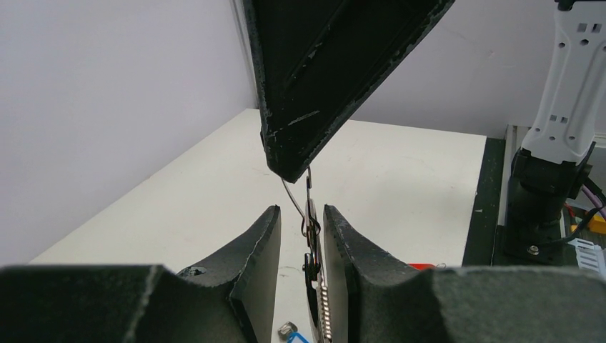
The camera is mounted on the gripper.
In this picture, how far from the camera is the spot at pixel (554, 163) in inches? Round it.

Somewhere near 16in.

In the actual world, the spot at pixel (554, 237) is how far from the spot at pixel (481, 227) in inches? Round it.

That's roughly 4in.

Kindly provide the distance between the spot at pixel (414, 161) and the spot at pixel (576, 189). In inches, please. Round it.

Straight line: 11in.

